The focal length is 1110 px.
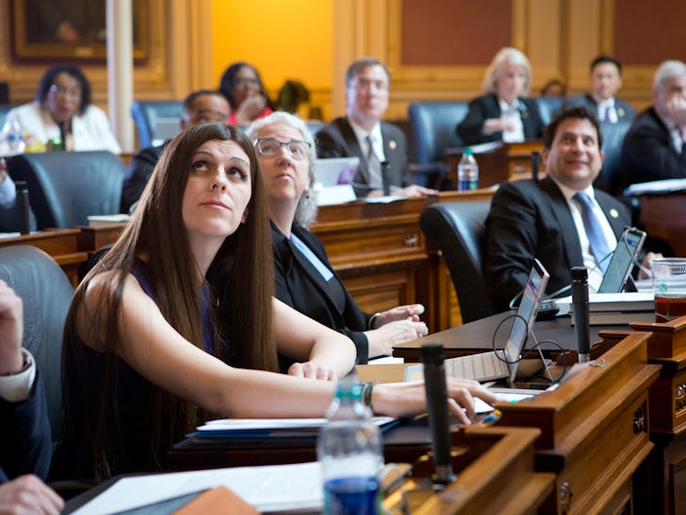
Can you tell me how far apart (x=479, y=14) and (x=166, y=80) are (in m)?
2.94

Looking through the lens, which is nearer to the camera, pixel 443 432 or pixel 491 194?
pixel 443 432

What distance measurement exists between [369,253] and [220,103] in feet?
3.26

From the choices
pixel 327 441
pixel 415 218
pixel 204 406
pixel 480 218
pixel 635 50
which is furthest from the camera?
pixel 635 50

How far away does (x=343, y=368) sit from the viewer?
2.35 m

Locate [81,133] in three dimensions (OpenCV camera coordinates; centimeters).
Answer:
(-159, -76, 678)

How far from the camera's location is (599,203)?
4.02 metres

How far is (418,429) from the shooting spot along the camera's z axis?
1.81 m

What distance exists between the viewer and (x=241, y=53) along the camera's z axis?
11916 millimetres

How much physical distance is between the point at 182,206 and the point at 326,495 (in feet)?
3.84

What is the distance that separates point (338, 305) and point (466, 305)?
0.61 meters

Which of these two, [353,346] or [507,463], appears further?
[353,346]

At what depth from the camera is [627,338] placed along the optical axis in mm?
2362

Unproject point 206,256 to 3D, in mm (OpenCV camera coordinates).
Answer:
(-291, -3, 2380)

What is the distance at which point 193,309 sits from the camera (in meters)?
2.23

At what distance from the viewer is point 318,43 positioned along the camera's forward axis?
38.7 feet

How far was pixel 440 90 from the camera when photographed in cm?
1029

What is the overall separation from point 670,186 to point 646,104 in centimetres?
541

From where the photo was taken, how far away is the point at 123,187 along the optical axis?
15.6 ft

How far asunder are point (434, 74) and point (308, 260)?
7.31 m

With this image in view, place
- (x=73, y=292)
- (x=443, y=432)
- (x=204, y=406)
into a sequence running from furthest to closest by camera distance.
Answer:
1. (x=73, y=292)
2. (x=204, y=406)
3. (x=443, y=432)

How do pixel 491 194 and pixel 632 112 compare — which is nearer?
pixel 491 194

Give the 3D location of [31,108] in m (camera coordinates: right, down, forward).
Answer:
(-1.82, -0.87, 6.52)
